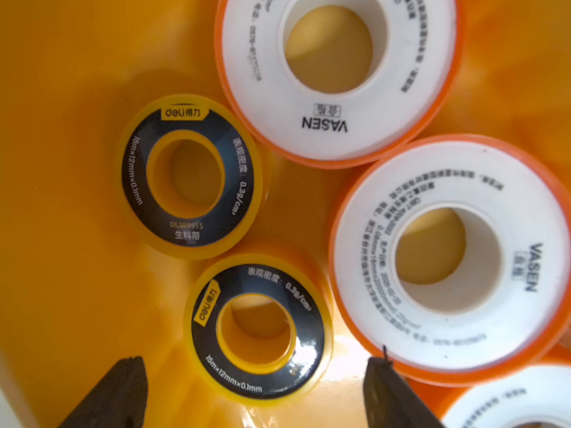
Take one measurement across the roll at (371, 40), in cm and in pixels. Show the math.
True size ≈ 6.9 cm
Opposite edges: (220, 0), (456, 64)
Apparent size = sqrt((456 - 220)^2 + (64 - 0)^2) = 245 px
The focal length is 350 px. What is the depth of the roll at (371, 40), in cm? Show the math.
Distance = focal length * true size / apparent size = 350 * 6.9 / 245 = 9.9 cm
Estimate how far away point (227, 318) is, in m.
0.13
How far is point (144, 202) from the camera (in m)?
0.12
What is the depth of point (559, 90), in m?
0.10
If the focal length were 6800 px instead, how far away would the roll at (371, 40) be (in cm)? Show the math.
Distance = focal length * true size / apparent size = 6800 * 6.9 / 245 = 191.5 cm
